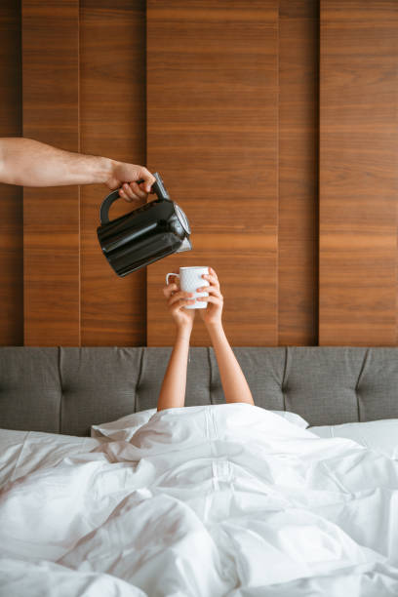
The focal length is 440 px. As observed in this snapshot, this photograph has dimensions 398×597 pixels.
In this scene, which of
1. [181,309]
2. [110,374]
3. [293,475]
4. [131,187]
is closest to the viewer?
[293,475]

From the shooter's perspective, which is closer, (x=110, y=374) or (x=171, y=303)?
(x=171, y=303)

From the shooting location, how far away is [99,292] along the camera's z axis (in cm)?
188

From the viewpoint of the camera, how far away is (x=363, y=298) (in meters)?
1.83

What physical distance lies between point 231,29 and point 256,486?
172 centimetres

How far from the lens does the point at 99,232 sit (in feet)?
3.73

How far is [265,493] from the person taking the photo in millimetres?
843

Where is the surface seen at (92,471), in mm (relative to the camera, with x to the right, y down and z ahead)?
(-227, 368, 945)

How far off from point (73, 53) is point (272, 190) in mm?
987

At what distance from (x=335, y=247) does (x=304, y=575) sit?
139 centimetres

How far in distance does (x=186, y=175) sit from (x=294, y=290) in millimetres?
657

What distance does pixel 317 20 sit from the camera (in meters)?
1.86

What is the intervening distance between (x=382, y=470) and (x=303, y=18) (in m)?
1.78

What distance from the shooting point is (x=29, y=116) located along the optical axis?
1.82 metres

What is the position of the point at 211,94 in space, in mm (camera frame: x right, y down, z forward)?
(50, -830, 1806)

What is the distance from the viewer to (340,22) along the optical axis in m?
1.79

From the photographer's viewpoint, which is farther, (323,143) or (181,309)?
(323,143)

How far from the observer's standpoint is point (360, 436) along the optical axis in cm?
141

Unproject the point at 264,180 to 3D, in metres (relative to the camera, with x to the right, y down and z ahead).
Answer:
(0.27, -0.48, 1.82)

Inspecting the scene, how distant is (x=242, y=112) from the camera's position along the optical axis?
181 cm

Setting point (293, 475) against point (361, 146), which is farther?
point (361, 146)

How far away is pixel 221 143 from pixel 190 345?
83cm

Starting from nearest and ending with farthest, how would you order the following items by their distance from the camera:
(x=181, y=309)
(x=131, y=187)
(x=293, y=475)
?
(x=293, y=475) → (x=131, y=187) → (x=181, y=309)
